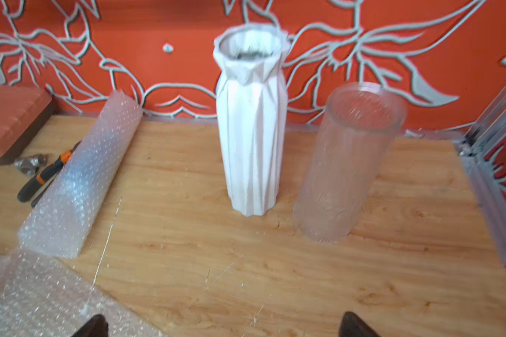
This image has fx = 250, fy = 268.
Prompt: How long is the white vase?
Response: 240 millimetres

Prompt: How wide is the white vase where the fingers would close on it?
Response: 74 millimetres

